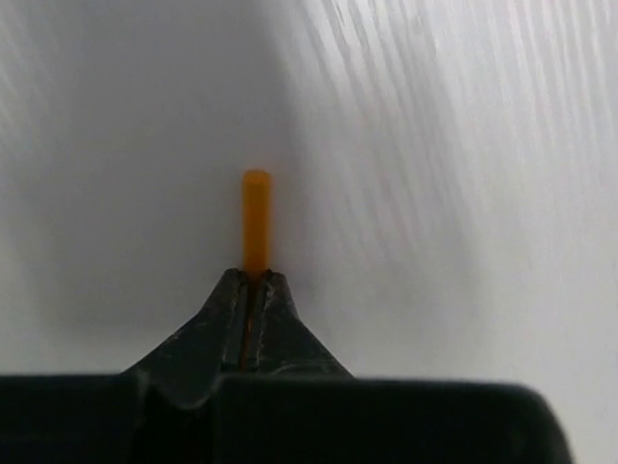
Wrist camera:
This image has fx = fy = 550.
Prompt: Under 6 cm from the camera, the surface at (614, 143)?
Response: No.

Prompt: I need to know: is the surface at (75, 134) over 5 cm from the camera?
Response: Yes.

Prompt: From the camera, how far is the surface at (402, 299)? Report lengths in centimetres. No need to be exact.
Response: 16 cm.

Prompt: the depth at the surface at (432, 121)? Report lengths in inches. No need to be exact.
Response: 5 in.

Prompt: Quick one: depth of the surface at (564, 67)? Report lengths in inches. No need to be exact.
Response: 5 in.

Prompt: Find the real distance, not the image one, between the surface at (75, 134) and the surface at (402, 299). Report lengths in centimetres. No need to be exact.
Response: 10 cm.

